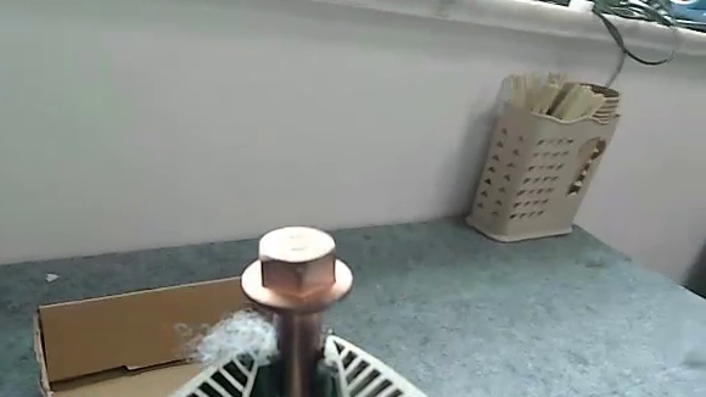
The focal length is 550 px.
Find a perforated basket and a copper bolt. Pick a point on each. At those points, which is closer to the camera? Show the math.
Perforated basket: at (542, 163), depth ~ 64.0 cm
Copper bolt: at (298, 277), depth ~ 10.9 cm
Depths: 10.9 < 64.0
Answer: copper bolt
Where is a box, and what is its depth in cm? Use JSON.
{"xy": [115, 354], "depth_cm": 37.4}
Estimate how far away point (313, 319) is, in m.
0.117
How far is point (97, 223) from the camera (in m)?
0.501
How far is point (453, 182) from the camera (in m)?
0.692
